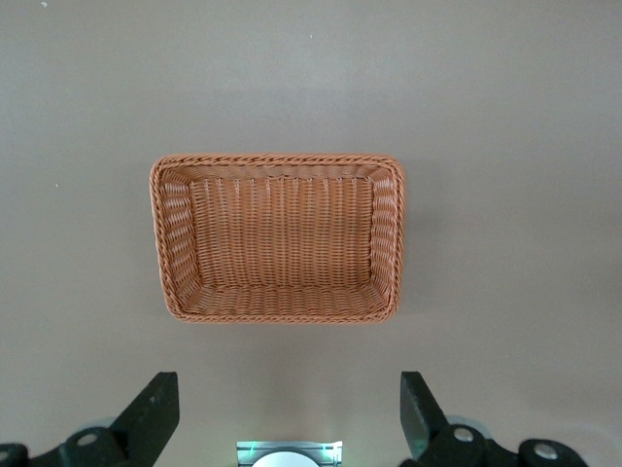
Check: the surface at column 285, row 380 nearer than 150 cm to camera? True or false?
True.
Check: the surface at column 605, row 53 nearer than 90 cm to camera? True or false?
True.
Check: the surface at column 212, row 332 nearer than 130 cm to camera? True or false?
True.
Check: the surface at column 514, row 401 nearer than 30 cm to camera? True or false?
False.
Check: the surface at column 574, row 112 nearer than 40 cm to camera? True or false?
False.
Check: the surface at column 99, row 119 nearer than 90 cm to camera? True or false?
True.
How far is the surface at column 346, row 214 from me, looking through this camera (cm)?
57.2 cm.
